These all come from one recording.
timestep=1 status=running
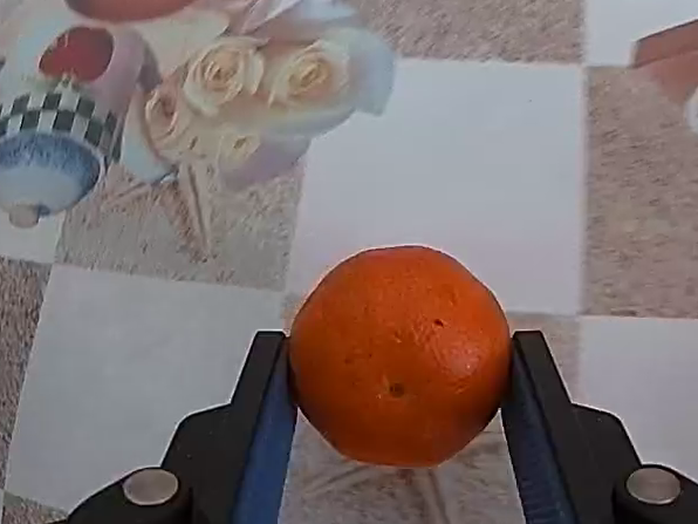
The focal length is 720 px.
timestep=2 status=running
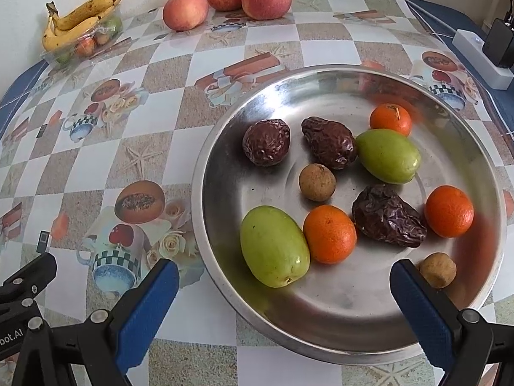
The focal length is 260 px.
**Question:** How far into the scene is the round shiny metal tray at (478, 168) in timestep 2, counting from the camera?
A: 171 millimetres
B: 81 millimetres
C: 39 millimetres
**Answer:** A

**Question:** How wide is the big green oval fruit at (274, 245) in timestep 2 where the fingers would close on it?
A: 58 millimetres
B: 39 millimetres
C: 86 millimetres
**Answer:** B

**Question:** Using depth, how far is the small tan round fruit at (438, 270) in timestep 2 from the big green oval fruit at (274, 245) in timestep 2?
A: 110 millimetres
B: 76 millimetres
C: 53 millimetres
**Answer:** A

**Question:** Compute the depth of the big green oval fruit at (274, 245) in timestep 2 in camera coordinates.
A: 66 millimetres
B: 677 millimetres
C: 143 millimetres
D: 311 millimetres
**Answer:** C

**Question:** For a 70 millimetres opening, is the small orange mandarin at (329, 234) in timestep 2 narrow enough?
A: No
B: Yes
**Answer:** B

